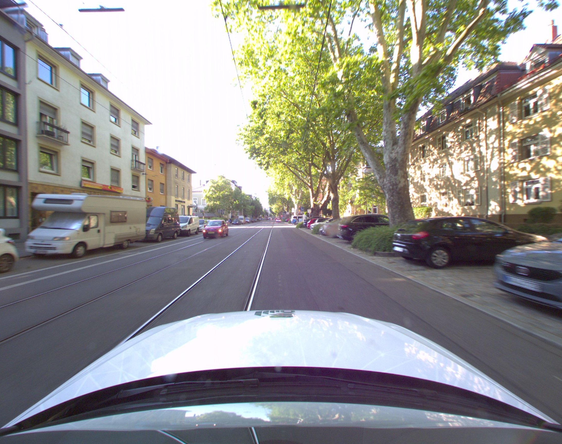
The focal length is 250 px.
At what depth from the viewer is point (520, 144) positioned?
721 inches

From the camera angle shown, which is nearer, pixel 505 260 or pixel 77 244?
pixel 505 260

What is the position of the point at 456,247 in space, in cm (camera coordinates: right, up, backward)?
(500, -73, -731)

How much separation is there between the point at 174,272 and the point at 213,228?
13155mm

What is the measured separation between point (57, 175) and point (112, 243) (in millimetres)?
9945

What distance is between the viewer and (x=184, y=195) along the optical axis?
40359 millimetres

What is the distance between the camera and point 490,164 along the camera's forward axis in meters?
20.4

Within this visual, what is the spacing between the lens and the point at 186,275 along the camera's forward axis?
6.69 metres

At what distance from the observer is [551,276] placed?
380 centimetres

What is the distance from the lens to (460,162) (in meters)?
23.6

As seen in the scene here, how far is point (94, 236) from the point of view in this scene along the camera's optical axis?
1136 centimetres

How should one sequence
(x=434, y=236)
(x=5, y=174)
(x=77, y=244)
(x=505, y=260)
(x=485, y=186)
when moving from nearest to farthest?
(x=505, y=260) → (x=434, y=236) → (x=77, y=244) → (x=5, y=174) → (x=485, y=186)

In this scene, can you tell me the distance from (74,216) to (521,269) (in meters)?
15.1

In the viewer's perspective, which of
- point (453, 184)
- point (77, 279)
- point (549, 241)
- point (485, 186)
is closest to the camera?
point (549, 241)

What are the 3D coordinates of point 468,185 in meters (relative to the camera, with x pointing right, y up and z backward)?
(16.76, 3.26, -22.82)

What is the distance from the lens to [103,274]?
702 cm

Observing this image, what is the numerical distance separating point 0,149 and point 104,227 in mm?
10113

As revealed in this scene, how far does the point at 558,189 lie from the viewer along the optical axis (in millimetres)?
16086

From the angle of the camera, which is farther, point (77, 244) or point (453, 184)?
point (453, 184)

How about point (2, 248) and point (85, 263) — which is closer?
point (2, 248)

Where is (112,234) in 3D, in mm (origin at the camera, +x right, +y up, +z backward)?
(-8780, -633, -12485)

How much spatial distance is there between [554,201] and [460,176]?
798 centimetres

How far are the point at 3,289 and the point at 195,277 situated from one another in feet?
14.4
